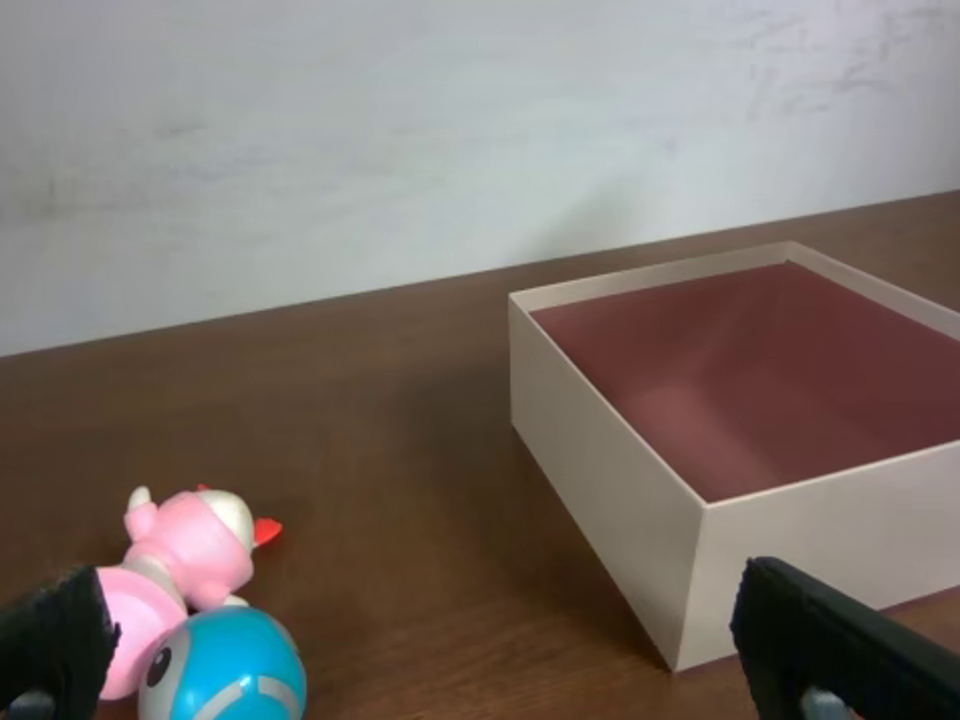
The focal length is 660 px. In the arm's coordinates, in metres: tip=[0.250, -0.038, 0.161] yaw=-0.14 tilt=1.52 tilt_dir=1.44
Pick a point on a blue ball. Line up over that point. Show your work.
Blue ball: pixel (222, 676)
Going straight down, the gripper lands: below the picture
Gap right in the picture ≈ -0.079 m
Gap up in the picture ≈ 0.074 m
Picture right, in the arm's axes = (cos(yaw), sin(yaw)) = (cos(-0.14), sin(-0.14)) = (0.990, -0.140)
Picture up, in the arm's axes = (-sin(yaw), cos(yaw)) = (0.140, 0.990)
Move = gap right * picture right + gap up * picture up = -0.079 * (0.990, -0.140) + 0.074 * (0.140, 0.990) = (-0.068, 0.084) m
Target = tip + move = (0.250, -0.038) + (-0.068, 0.084) = (0.182, 0.046) m
Distance to move = sqrt((-0.068)^2 + 0.084^2) = 0.108 m
Lined up before moving (within 0.02 m)? 0.108 >= 0.02, so no
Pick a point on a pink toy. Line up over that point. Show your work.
Pink toy: pixel (196, 535)
Going straight down, the gripper lands: below the picture
Gap right in the picture ≈ -0.119 m
Gap up in the picture ≈ 0.160 m
Picture right, in the arm's axes = (cos(yaw), sin(yaw)) = (cos(-0.14), sin(-0.14)) = (0.990, -0.140)
Picture up, in the arm's axes = (-sin(yaw), cos(yaw)) = (0.140, 0.990)
Move = gap right * picture right + gap up * picture up = -0.119 * (0.990, -0.140) + 0.160 * (0.140, 0.990) = (-0.095, 0.175) m
Target = tip + move = (0.250, -0.038) + (-0.095, 0.175) = (0.155, 0.137) m
Distance to move = sqrt((-0.095)^2 + 0.175^2) = 0.199 m
Lined up before moving (within 0.02 m)? 0.199 >= 0.02, so no
